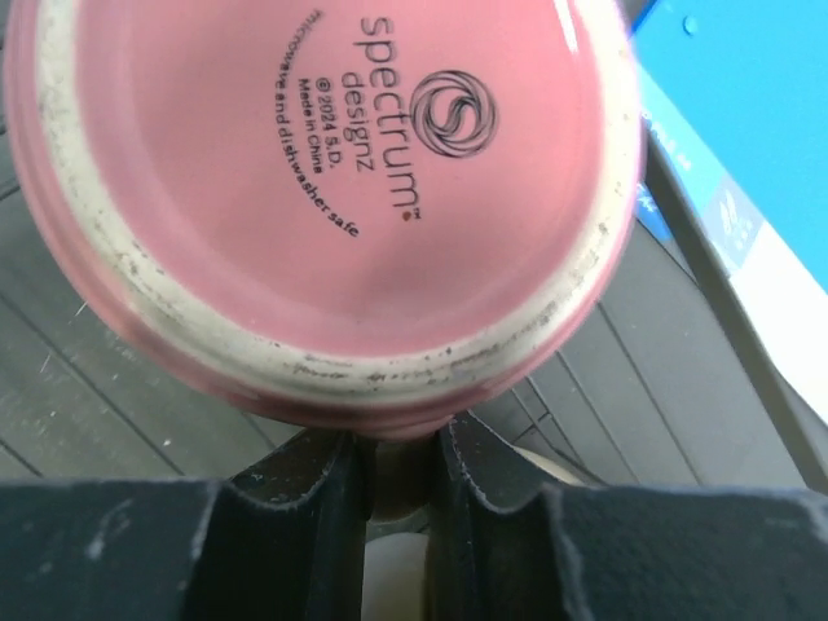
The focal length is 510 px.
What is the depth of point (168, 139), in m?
0.06
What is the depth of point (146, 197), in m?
0.06
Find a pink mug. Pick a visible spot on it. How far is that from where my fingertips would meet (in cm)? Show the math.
Where the fingertips would meet: pixel (401, 383), depth ≈ 14.9 cm
Pink mug: pixel (349, 212), depth ≈ 6.9 cm
Ahead = object depth - fingertip depth = 6.9 - 14.9 = -8.0 cm
Right of the fingertips ≈ -0.5 cm
Down from the fingertips ≈ -3.4 cm
Total distance = √(ahead² + right² + down²) = √((-8.0)² + (-0.5)² + (-3.4)²) = 8.7 cm
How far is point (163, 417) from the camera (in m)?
0.20
